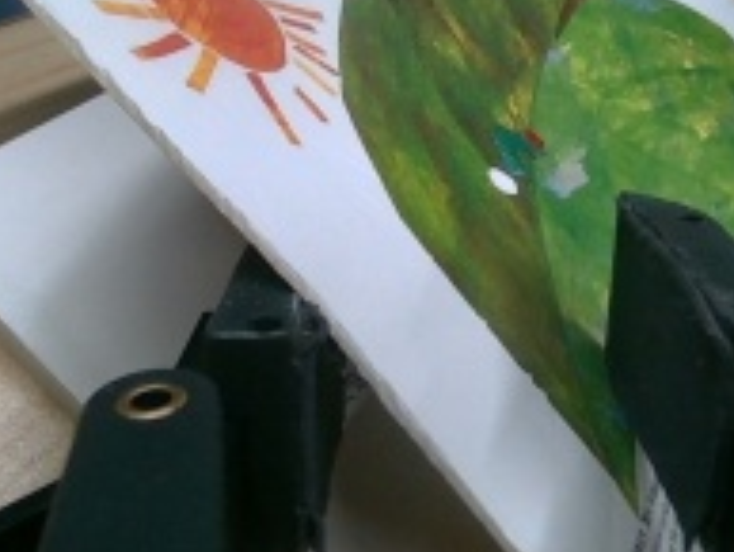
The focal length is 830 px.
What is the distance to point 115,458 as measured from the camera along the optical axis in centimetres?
6.2

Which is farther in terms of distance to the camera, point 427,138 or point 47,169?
point 47,169

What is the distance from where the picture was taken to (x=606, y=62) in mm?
170

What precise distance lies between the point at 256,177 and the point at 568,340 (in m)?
0.043

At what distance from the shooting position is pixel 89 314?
0.132 m

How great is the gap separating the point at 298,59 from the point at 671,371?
55 millimetres

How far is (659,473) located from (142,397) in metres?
0.050

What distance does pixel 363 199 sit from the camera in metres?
0.091

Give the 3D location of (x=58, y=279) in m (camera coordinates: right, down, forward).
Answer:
(-0.049, 0.000, 0.134)

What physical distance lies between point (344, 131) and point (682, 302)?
42mm

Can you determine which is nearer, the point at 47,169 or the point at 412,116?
the point at 412,116

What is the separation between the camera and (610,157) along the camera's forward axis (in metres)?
0.146

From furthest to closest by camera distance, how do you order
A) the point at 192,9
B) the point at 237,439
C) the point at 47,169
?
the point at 47,169 > the point at 192,9 > the point at 237,439

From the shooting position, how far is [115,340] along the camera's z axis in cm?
13.0

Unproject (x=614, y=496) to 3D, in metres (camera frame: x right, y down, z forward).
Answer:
(0.026, 0.023, 0.088)

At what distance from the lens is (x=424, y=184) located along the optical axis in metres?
0.100

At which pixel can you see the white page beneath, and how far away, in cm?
(66, 234), 13.8 cm

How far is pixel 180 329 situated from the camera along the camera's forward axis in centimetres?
13.3
